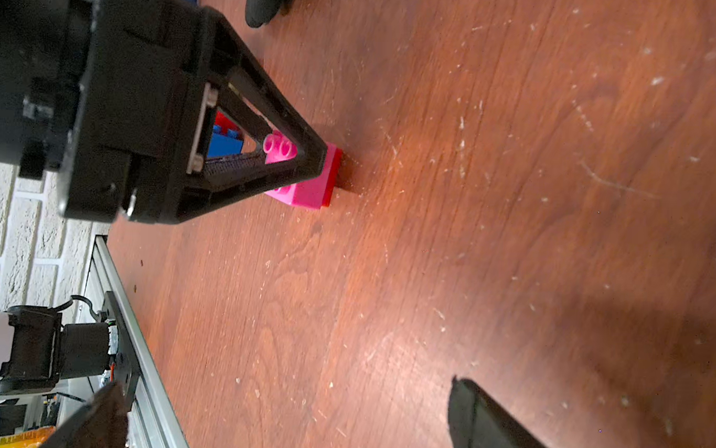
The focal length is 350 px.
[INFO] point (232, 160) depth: 15.9 centimeters
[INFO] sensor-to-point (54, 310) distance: 37.5 centimeters
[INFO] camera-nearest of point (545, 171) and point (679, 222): Point (679, 222)
